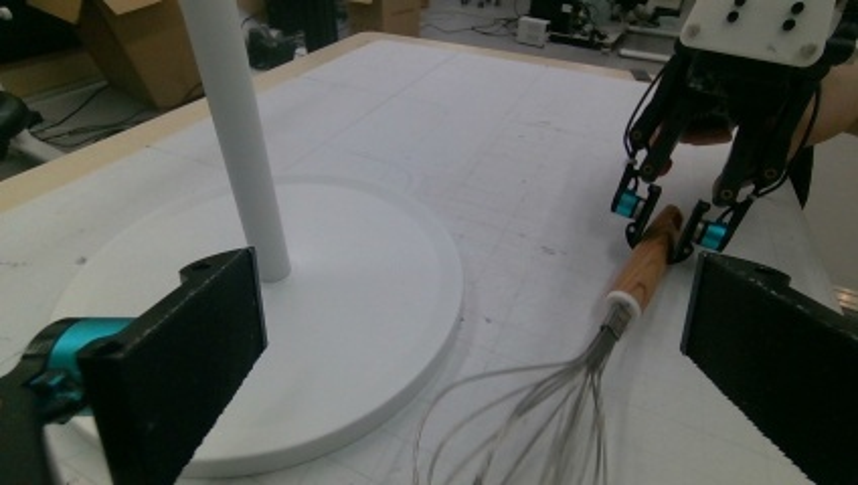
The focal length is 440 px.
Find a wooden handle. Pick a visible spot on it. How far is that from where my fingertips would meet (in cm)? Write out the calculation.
Where the fingertips would meet: at (466, 271), depth ≈ 11.4 cm
Wooden handle: at (638, 277), depth ≈ 23.3 cm
Ahead = object depth − fingertip depth = 23.3 − 11.4 = 11.9 cm
Right of the fingertips ≈ 10.2 cm
Down from the fingertips ≈ 1.1 cm
Straight-line distance = √(ahead² + right² + down²) = √(11.9² + 10.2² + 1.1²) = 15.7 cm
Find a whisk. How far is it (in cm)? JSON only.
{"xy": [555, 417], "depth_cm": 19.1}
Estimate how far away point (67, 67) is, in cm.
208.6
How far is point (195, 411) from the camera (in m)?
0.069
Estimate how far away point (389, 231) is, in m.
0.275
